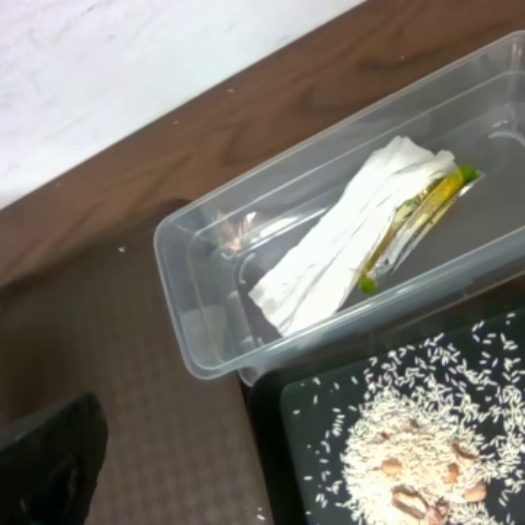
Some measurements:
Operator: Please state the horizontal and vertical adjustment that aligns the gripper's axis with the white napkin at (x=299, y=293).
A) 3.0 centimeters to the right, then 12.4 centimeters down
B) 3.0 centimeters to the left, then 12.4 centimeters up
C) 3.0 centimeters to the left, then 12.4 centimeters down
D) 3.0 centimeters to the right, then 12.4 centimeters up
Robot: C
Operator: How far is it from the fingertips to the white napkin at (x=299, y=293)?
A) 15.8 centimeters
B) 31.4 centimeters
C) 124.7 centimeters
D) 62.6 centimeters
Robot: B
